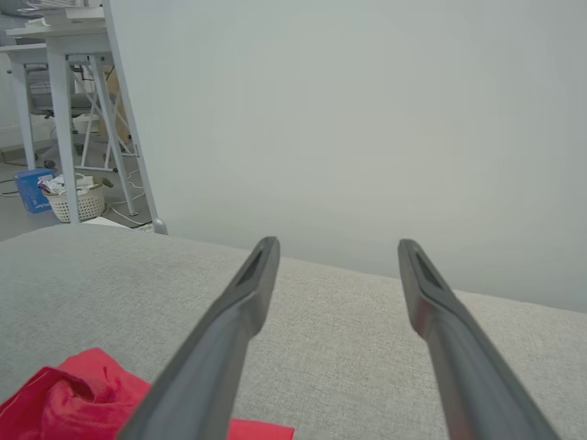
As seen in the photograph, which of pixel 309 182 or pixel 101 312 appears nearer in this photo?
pixel 101 312

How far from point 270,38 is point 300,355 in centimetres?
53.3

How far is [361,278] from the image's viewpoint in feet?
1.463

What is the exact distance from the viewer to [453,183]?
0.504m

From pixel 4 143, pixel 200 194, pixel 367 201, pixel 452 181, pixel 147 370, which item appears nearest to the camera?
pixel 147 370

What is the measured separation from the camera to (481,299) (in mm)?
388

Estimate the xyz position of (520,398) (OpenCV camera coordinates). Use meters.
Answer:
(0.043, 0.034, 0.051)

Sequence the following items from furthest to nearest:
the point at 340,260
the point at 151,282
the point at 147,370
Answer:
the point at 340,260, the point at 151,282, the point at 147,370

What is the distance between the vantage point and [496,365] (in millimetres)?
58

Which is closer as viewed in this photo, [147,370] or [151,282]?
[147,370]

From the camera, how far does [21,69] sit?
5.225ft

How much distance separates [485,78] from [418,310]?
490 mm

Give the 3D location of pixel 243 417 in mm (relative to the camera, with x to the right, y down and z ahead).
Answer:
(-41, 160, 247)

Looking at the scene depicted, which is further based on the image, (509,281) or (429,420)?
(509,281)

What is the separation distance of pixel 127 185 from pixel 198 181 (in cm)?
100.5

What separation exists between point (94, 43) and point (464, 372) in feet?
4.277

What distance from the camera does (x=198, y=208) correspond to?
831mm

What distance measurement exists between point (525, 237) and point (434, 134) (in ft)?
0.800

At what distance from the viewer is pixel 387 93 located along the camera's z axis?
49.6cm

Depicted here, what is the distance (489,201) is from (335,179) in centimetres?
28.7

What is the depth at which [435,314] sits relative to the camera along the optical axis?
74 mm

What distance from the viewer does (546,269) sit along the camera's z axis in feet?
1.597

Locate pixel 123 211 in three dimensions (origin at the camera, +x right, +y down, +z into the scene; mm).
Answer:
(-885, -43, 1661)
